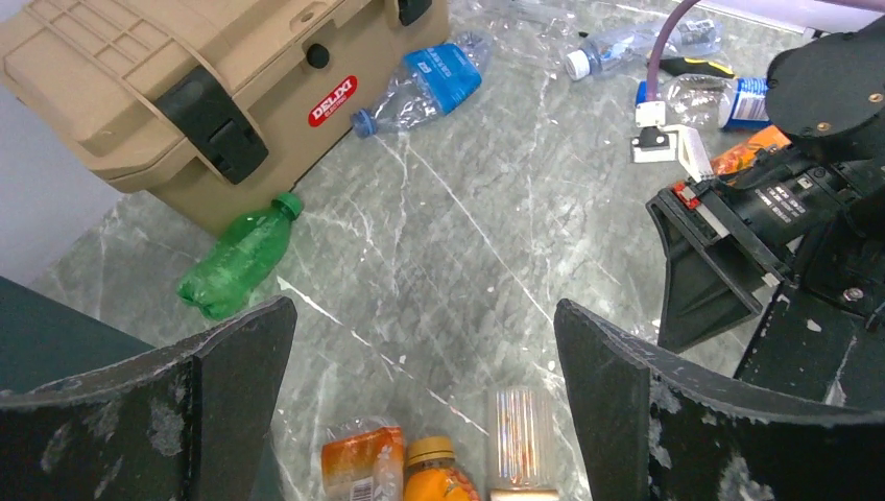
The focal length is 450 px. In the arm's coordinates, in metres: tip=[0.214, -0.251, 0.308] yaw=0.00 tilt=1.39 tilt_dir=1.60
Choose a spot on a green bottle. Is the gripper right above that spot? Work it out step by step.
Green bottle: pixel (216, 286)
Spot straight below the gripper: (479, 428)
Error right in the picture ≈ -0.254 m
Error up in the picture ≈ 0.127 m
Picture right, in the arm's axes = (cos(yaw), sin(yaw)) = (cos(0.00), sin(0.00)) = (1.000, 0.000)
Picture up, in the arm's axes = (-sin(yaw), cos(yaw)) = (0.000, 1.000)
Move = error right * picture right + error up * picture up = -0.254 * (1.000, 0.000) + 0.127 * (0.000, 1.000) = (-0.254, 0.127) m
Goal = tip + move = (0.214, -0.251) + (-0.254, 0.127) = (-0.040, -0.124) m
Length of the move = sqrt((-0.254)^2 + 0.127^2) = 0.284 m
Lined up (within 0.02 m)? 0.284 >= 0.02, so no
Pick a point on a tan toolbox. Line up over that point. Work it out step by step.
Tan toolbox: pixel (197, 94)
Spot straight below the gripper: (479, 428)
Error right in the picture ≈ -0.208 m
Error up in the picture ≈ 0.229 m
Picture right, in the arm's axes = (cos(yaw), sin(yaw)) = (cos(0.00), sin(0.00)) = (1.000, 0.000)
Picture up, in the arm's axes = (-sin(yaw), cos(yaw)) = (0.000, 1.000)
Move = error right * picture right + error up * picture up = -0.208 * (1.000, 0.000) + 0.229 * (0.000, 1.000) = (-0.208, 0.229) m
Goal = tip + move = (0.214, -0.251) + (-0.208, 0.229) = (0.006, -0.022) m
Length of the move = sqrt((-0.208)^2 + 0.229^2) = 0.309 m
Lined up before moving (within 0.02 m)? 0.309 >= 0.02, so no
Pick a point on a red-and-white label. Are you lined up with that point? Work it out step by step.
Red-and-white label: pixel (336, 98)
Spot straight below the gripper: (479, 428)
Error right in the picture ≈ -0.150 m
Error up in the picture ≈ 0.348 m
Picture right, in the arm's axes = (cos(yaw), sin(yaw)) = (cos(0.00), sin(0.00)) = (1.000, 0.000)
Picture up, in the arm's axes = (-sin(yaw), cos(yaw)) = (0.000, 1.000)
Move = error right * picture right + error up * picture up = -0.150 * (1.000, 0.000) + 0.348 * (0.000, 1.000) = (-0.150, 0.348) m
Goal = tip + move = (0.214, -0.251) + (-0.150, 0.348) = (0.064, 0.097) m
Length of the move = sqrt((-0.150)^2 + 0.348^2) = 0.379 m
Lined up (within 0.02 m)? 0.379 >= 0.02, so no
